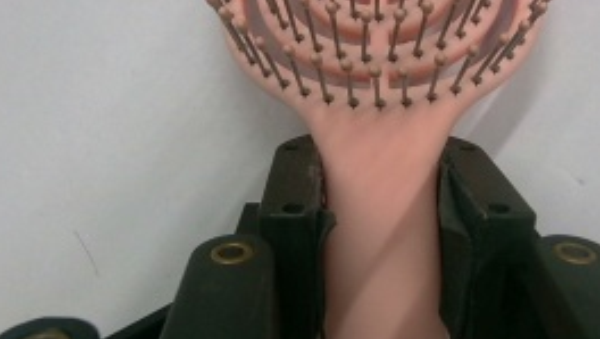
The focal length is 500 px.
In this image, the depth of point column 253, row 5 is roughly 0.10 m.
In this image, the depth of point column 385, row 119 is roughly 0.10 m.
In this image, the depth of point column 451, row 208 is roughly 0.09 m.
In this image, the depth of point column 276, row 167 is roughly 0.09 m.
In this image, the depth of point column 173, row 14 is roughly 0.13 m.
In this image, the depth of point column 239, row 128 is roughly 0.12 m.
